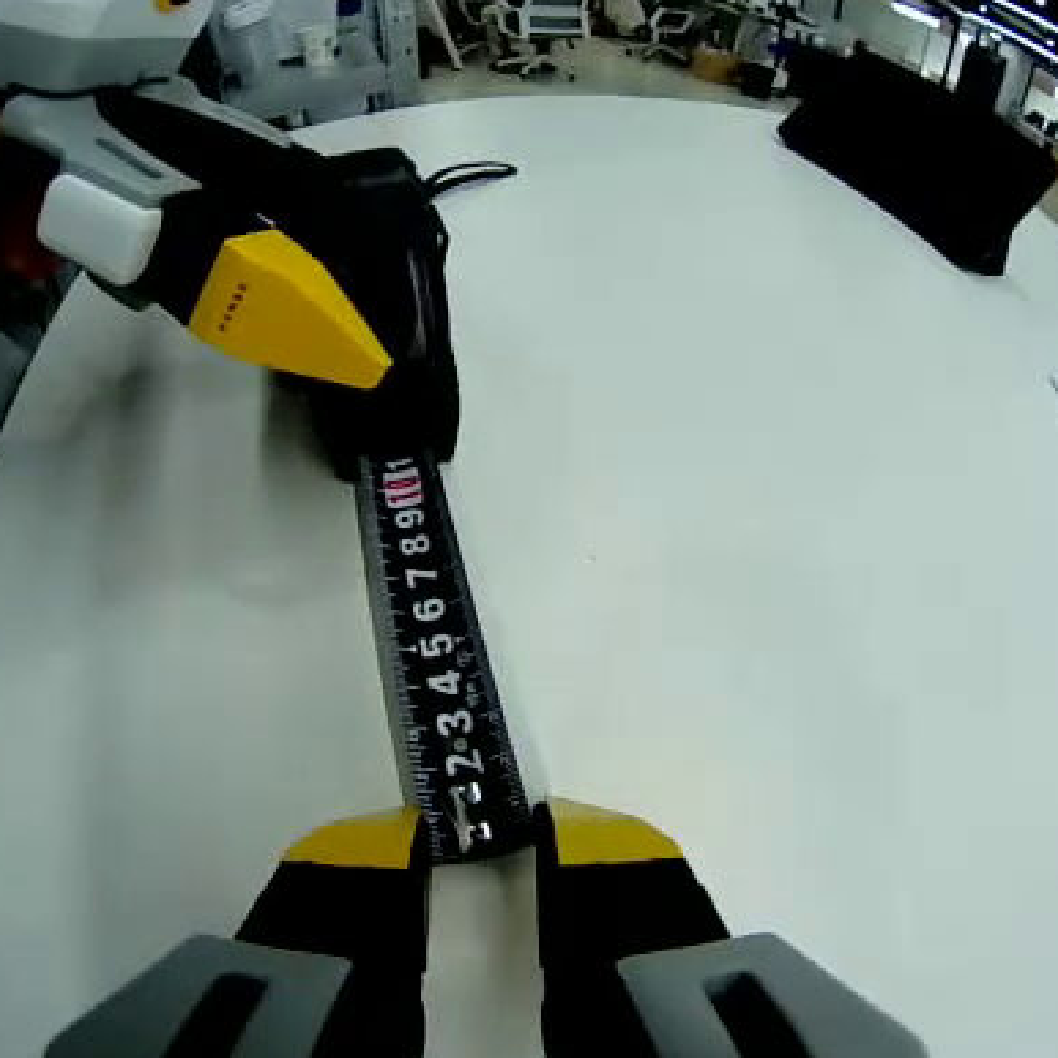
- Quick check: the tape measure at pixel (457, 758) wider than 4.3 cm?
= no
